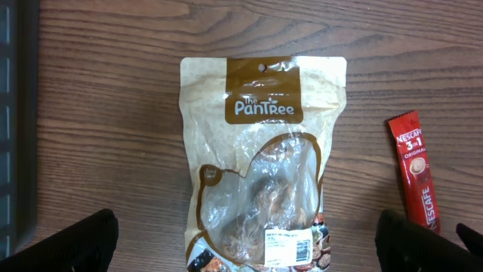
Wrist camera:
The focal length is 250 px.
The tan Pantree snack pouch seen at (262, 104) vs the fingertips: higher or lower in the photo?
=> higher
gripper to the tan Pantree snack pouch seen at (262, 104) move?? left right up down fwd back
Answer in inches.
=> right 0.7 inches, then up 0.0 inches, then forward 5.5 inches
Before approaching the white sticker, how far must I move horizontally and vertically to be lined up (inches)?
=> right 1.8 inches, then down 4.9 inches
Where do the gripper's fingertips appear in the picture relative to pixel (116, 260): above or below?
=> above
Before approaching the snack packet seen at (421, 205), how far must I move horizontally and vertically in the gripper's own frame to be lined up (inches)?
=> right 7.5 inches, then down 4.2 inches
